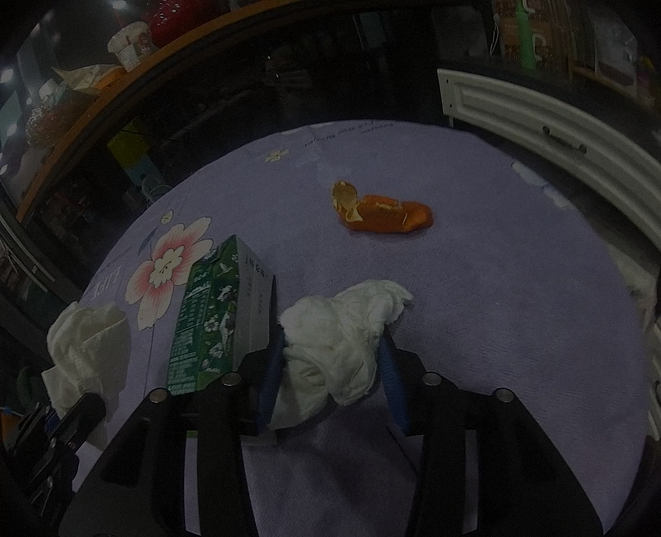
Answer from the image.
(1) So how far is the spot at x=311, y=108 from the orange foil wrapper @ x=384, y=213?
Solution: ~165.2 centimetres.
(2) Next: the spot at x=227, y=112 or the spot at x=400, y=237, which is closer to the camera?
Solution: The spot at x=400, y=237.
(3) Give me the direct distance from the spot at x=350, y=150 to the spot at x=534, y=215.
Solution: ~20.6 centimetres.
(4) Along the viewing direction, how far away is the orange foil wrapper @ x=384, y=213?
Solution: ~15.9 centimetres.
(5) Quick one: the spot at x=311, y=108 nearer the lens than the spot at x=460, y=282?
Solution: No.
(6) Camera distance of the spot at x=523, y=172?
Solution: ~16.9 centimetres.
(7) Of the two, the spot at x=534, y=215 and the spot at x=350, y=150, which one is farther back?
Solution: The spot at x=350, y=150.
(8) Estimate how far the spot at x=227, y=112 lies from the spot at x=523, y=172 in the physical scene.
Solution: ~161.4 centimetres.
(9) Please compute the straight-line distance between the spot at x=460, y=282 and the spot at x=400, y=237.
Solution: ~5.3 centimetres.
